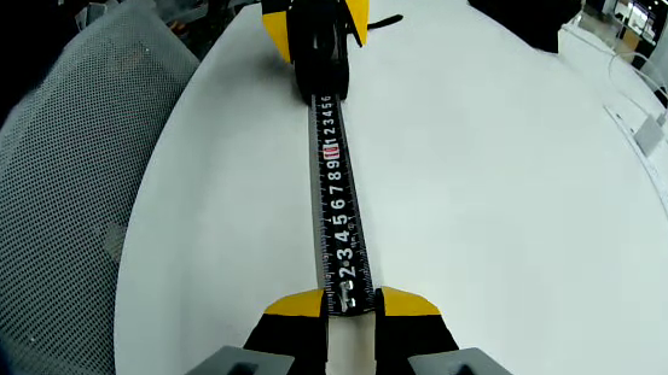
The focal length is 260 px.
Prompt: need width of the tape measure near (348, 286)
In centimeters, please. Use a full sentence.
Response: From the image, the width of the tape measure near (348, 286) is estimated at 2.5 cm.

